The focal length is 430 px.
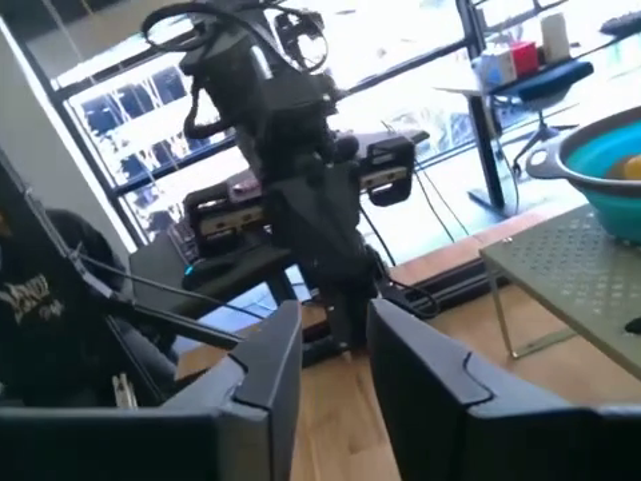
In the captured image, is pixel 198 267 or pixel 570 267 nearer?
pixel 570 267

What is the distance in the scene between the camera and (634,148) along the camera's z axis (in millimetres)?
448

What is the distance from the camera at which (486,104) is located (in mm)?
2399

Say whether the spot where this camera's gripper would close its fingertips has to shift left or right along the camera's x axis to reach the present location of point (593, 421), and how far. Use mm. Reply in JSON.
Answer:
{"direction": "right", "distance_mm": 18}

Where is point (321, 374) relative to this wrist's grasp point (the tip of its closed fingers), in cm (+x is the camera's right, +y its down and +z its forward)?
(-0.5, 17.6, 51.8)

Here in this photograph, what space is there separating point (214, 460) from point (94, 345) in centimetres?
64.6

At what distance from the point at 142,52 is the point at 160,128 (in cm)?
59.1

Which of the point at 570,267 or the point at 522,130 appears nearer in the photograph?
the point at 570,267

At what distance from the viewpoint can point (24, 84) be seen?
287.1cm

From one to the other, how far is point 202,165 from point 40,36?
152.3 cm

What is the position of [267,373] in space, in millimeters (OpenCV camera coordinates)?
(-8, 21, 67)

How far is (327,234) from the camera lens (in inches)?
11.42

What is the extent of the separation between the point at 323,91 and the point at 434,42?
3617 mm

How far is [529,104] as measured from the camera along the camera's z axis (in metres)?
2.906

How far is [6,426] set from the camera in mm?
32

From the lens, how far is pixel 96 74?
3238mm

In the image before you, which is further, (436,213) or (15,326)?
(436,213)

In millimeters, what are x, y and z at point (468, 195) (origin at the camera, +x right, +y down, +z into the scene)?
(1012, -309, 3029)

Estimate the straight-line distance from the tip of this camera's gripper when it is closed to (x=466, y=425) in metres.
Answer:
0.054

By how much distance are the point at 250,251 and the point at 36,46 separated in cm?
330.0

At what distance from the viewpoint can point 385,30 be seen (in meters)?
3.441

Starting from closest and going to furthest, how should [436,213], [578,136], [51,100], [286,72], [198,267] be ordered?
[286,72]
[578,136]
[198,267]
[436,213]
[51,100]

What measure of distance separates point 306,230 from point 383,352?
213 mm

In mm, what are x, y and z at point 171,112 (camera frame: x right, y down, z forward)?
(-1188, -1015, 3368)

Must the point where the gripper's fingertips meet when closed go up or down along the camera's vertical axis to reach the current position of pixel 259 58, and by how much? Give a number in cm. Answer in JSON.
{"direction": "up", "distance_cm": 16.2}

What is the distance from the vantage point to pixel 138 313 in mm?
586

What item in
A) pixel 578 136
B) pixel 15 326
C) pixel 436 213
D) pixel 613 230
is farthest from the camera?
pixel 436 213
